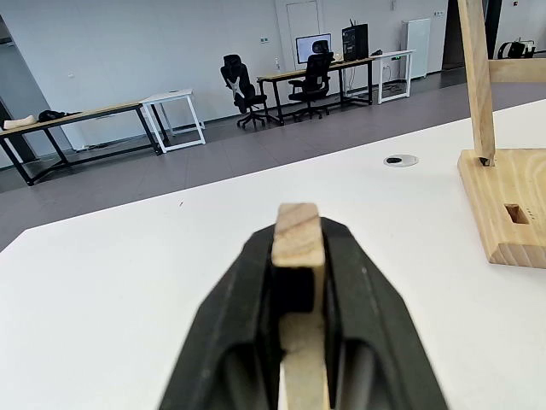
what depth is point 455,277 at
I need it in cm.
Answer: 23.6 cm
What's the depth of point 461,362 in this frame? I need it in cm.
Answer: 17.3 cm
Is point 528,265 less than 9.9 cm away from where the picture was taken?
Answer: no
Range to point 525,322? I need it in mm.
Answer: 189 mm
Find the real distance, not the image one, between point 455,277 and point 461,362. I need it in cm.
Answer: 8.4 cm
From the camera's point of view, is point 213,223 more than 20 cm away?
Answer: yes
